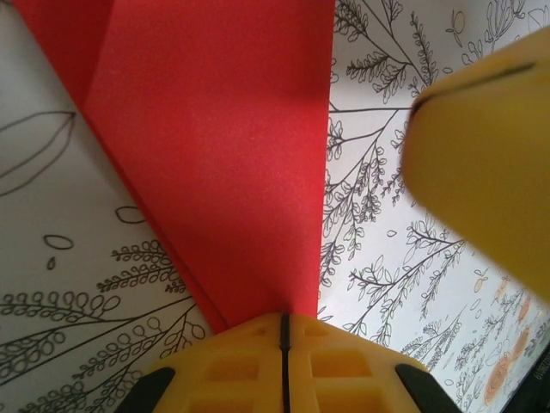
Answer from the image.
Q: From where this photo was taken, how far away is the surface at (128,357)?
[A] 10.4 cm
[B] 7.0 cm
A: [B]
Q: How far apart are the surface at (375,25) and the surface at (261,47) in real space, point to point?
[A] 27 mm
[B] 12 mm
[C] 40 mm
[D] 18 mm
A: [C]
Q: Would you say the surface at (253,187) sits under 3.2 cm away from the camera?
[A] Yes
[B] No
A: [B]
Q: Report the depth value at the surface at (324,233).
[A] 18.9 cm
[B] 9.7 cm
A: [B]
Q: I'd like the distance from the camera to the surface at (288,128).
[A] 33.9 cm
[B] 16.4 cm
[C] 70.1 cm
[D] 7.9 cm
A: [D]
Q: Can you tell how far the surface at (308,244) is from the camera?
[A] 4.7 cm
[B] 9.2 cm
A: [B]
